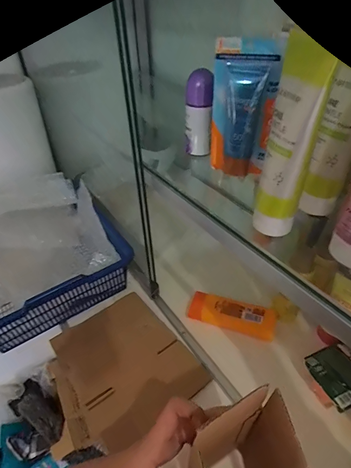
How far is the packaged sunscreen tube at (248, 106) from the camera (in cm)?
34.3
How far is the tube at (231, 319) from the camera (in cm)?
49.9
